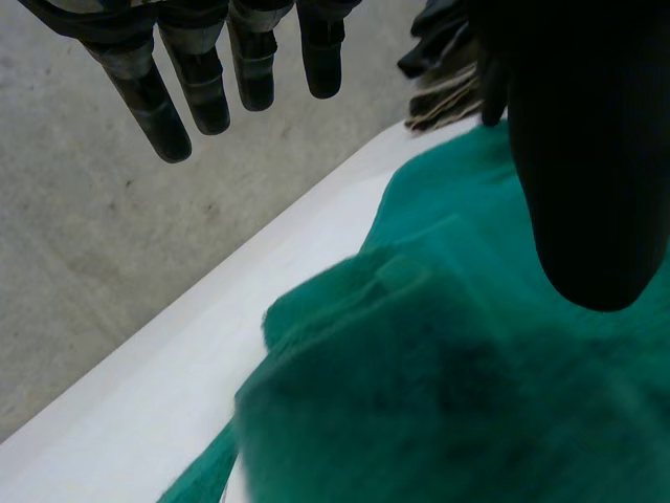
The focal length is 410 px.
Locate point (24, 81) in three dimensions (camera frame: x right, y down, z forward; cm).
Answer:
(-38.3, -21.4, 50.1)

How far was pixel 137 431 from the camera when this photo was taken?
10.85 inches

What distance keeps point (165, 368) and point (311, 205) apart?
0.328 metres

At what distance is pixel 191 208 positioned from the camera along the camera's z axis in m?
0.617

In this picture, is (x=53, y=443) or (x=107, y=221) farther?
(x=107, y=221)

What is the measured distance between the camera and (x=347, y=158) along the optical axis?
826 millimetres

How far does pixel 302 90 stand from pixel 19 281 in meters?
0.541

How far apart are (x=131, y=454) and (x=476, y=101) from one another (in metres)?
0.490

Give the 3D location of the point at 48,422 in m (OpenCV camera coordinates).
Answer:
(-0.292, 0.171, 0.414)

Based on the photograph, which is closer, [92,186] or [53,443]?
[53,443]

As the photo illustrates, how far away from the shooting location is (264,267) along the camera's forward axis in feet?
1.475

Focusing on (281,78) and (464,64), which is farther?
(281,78)

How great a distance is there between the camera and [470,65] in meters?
0.497

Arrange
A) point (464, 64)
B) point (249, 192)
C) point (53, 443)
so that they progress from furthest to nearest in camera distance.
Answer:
point (249, 192) > point (464, 64) > point (53, 443)

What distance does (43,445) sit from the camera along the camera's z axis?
0.361 meters

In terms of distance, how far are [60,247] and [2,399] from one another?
182mm

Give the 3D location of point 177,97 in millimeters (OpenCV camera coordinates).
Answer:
(-239, -236, 615)

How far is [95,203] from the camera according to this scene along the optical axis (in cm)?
53.7

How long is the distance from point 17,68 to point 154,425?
492 mm

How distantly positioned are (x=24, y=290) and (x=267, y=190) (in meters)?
0.368

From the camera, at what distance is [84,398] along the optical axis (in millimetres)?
419

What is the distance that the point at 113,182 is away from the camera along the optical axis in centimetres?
55.3

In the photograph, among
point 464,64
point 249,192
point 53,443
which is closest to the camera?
point 53,443
